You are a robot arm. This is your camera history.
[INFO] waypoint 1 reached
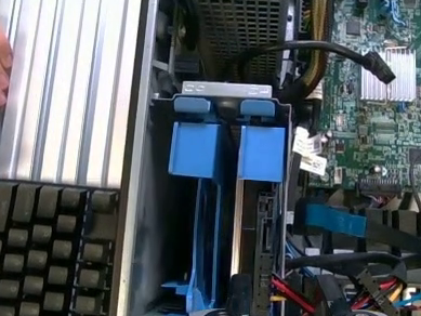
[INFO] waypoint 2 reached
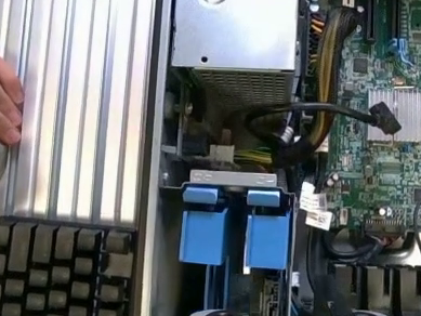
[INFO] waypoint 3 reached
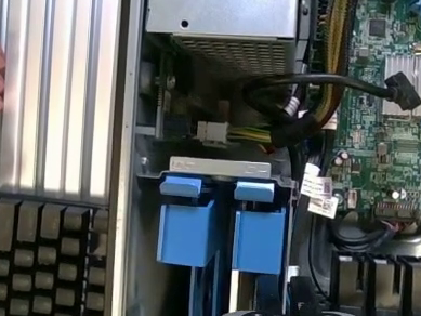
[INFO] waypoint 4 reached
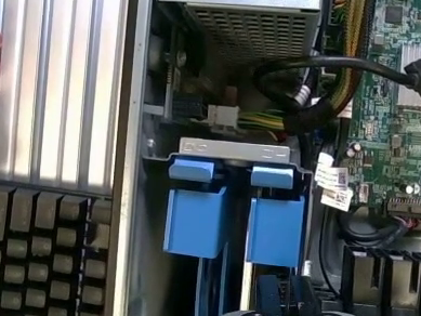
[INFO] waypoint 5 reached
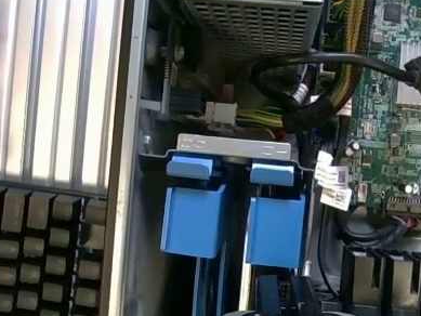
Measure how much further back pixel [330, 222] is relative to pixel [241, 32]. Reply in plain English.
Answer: Along the depth axis, pixel [330, 222] lies beyond pixel [241, 32] by 9.7 cm.
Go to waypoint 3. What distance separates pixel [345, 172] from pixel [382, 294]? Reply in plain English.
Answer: Pixel [345, 172] and pixel [382, 294] sit about 10.0 cm from each other.
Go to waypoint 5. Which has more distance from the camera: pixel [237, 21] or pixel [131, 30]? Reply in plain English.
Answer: Looking at pixel [131, 30] and pixel [237, 21], the one further back is pixel [237, 21].
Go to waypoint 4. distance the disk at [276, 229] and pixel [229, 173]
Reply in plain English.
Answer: The real-world distance between the disk at [276, 229] and pixel [229, 173] is approximately 3.2 cm.
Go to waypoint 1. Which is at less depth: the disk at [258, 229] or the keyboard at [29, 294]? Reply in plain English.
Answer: Between the disk at [258, 229] and the keyboard at [29, 294], the one that comes first in depth is the disk.
